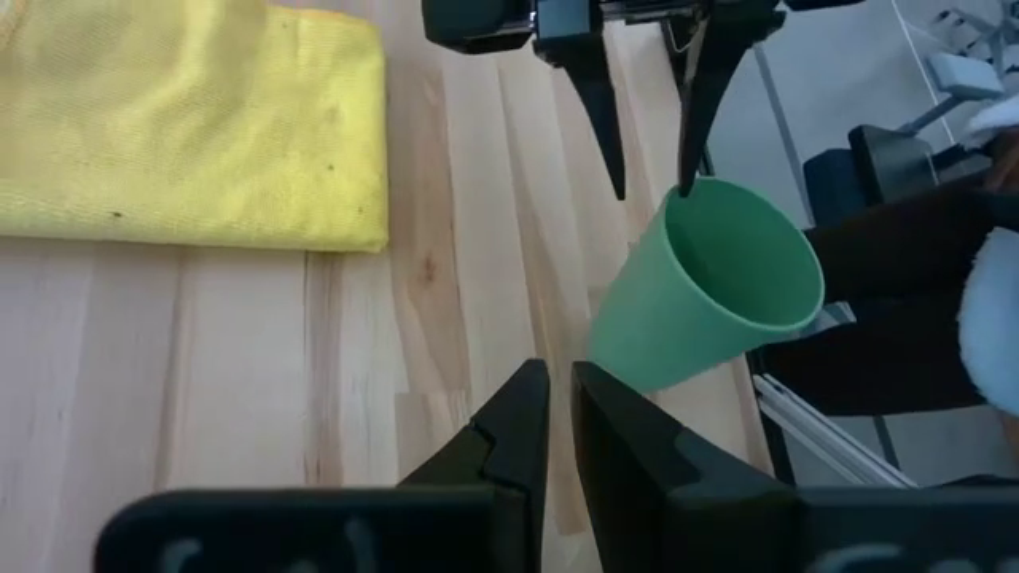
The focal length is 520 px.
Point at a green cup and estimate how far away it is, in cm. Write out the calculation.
Location: (758, 280)
Endpoints: (655, 389), (771, 208)
Size in pixels = √((771 − 655)² + (389 − 208)²) = 215 px
Real size ≈ 11.2 cm
Depth = focal length × real size / size in pixels = 520 × 11.2 / 215 = 27.1 cm
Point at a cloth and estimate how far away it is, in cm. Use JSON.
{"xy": [193, 109], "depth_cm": 24.6}
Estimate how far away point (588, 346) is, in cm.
32.7
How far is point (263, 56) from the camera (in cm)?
27.3
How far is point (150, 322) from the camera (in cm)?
22.6
